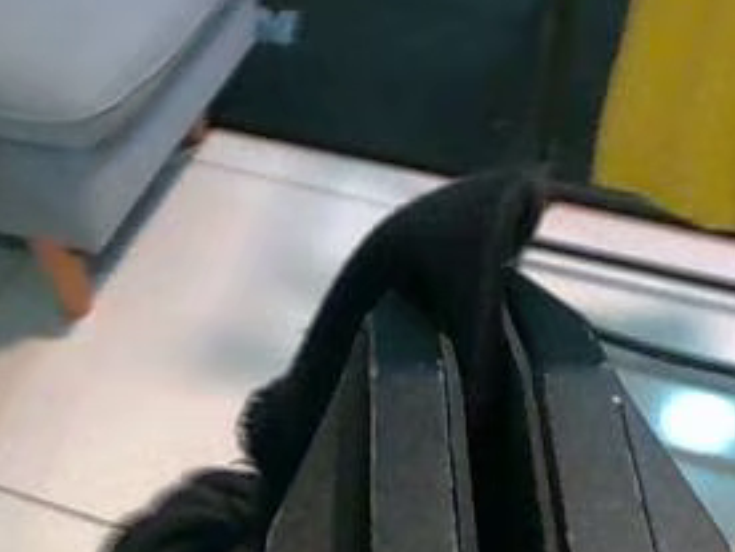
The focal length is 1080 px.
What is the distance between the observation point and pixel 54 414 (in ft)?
3.372

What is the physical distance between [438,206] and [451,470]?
3.5 centimetres

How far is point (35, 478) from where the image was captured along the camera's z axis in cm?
97.5

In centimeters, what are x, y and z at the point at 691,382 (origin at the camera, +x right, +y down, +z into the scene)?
(31.8, 10.2, 106.9)

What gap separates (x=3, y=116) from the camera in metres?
0.871

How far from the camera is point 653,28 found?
0.795 meters

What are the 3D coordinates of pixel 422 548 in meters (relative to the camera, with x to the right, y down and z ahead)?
(0.004, 0.018, 0.073)

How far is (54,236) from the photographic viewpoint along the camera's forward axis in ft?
3.265

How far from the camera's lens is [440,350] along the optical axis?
90mm

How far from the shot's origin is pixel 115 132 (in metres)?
0.936

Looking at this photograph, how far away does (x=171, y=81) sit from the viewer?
1033mm

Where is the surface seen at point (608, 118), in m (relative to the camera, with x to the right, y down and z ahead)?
(0.198, -0.130, 0.872)

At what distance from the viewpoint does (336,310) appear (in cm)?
11.7

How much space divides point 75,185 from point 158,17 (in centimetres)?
16.9
